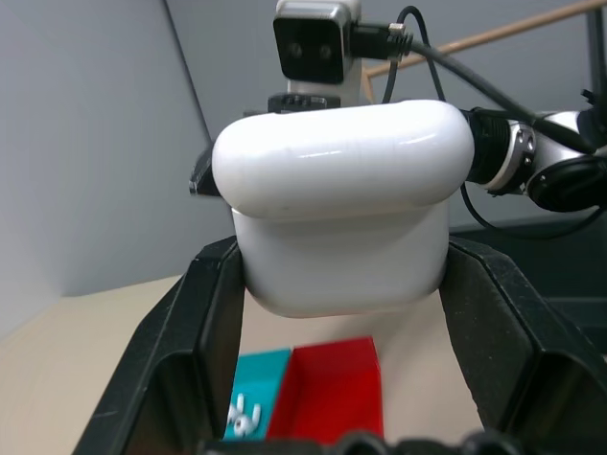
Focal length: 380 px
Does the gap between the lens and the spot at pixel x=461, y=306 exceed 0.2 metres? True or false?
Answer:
false
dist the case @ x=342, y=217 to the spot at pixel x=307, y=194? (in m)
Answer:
The segment joining the case @ x=342, y=217 and the spot at pixel x=307, y=194 has a length of 0.014 metres.
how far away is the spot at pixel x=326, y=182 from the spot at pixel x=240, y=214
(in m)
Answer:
The spot at pixel x=240, y=214 and the spot at pixel x=326, y=182 sit about 0.023 metres from each other.
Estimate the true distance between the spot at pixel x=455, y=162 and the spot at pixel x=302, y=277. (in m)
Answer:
distance from the spot at pixel x=455, y=162 to the spot at pixel x=302, y=277 is roughly 0.041 metres
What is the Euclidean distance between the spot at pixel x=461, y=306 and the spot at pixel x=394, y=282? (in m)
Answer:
As the crow flies, the spot at pixel x=461, y=306 to the spot at pixel x=394, y=282 is 0.015 metres.
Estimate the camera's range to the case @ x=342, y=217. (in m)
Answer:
Along the camera's viewing axis, the case @ x=342, y=217 is 0.083 metres out.
